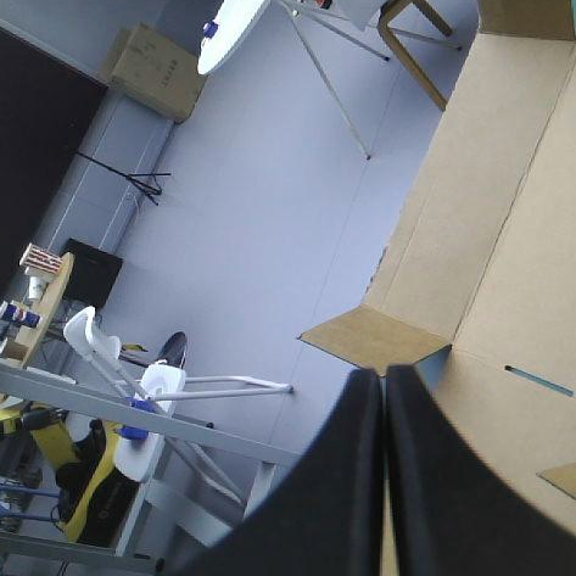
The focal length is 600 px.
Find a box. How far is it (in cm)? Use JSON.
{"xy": [145, 65], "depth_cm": 589.7}
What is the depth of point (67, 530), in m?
3.00
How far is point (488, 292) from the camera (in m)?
0.48
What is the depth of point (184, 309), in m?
3.77
